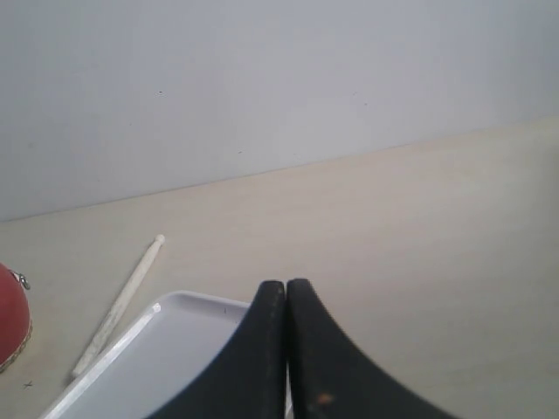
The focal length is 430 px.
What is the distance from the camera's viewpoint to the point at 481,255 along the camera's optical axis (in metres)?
0.419

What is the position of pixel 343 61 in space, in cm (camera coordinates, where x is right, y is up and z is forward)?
(9.2, 18.5, 60.8)

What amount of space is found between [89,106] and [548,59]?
0.660 meters

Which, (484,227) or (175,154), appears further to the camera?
(175,154)

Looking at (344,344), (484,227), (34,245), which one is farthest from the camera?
(34,245)

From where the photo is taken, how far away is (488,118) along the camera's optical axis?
0.651 metres

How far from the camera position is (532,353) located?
0.315 meters

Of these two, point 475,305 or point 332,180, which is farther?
point 332,180

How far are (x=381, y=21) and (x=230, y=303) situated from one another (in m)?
0.417

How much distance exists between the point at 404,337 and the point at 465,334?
0.150 ft

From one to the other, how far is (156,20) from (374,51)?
0.299 meters

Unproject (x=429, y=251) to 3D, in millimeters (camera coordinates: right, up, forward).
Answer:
(154, -60, 439)

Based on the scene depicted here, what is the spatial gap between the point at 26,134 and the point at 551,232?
70.9cm

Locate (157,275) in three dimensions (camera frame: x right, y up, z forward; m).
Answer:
(-0.143, -0.098, 0.512)

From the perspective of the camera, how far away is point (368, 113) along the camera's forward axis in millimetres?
647

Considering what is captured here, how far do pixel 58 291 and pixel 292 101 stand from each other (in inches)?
15.73

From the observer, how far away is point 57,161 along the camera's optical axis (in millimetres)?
691

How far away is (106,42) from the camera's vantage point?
0.597m

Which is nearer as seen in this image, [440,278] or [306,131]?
[440,278]

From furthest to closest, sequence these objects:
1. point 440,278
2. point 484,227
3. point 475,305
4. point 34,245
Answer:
point 34,245
point 484,227
point 440,278
point 475,305

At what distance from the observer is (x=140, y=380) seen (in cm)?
37.3

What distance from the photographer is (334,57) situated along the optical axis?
0.605m

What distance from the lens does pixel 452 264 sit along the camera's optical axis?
16.39 inches
